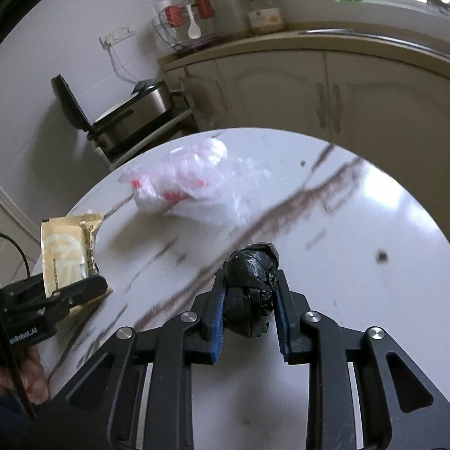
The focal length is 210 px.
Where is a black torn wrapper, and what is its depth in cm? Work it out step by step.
Position in the image: (251, 269)
Edge pixels: (226, 286), (272, 291)
Span in the image = √((272 − 226)² + (291 − 286)²) = 46 px
Physical span ≈ 2.2 cm
Distance = focal length × physical span / span in the image = 210 × 2.2 / 46 = 10.0 cm
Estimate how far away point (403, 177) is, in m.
0.41
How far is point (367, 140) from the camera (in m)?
0.43
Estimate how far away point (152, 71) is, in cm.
75.1
